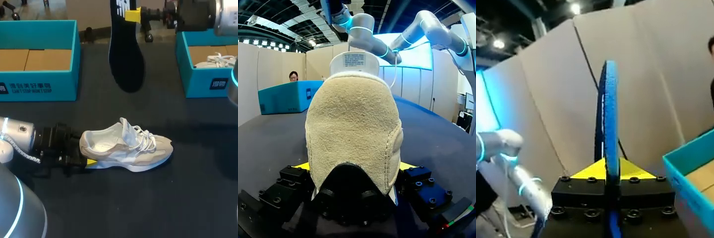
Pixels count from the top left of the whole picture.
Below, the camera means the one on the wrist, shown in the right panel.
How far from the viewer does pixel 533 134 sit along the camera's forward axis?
6.660 feet

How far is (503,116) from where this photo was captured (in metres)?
1.935

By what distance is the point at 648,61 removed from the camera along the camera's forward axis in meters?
1.690

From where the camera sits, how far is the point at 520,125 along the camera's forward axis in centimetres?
198.7

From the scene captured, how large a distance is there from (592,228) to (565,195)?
0.070 feet

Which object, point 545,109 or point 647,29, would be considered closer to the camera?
point 647,29

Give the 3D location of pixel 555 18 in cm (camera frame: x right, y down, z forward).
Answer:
(-135.4, -320.7, 538.2)

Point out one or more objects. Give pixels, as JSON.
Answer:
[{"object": "insole", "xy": [610, 112]}]

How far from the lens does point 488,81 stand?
186.7 centimetres

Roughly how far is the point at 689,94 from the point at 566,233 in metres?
1.912

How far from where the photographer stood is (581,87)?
1675mm

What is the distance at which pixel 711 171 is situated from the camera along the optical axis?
2.053 ft

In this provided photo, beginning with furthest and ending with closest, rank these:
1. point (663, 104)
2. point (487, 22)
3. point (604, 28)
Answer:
point (487, 22) → point (663, 104) → point (604, 28)

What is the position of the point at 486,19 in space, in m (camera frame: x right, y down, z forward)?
(-3.577, -2.930, 4.628)

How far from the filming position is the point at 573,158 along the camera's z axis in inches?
78.80

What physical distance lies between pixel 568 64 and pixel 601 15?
55.3 cm

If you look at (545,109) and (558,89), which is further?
(545,109)

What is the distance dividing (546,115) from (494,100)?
64.7 centimetres
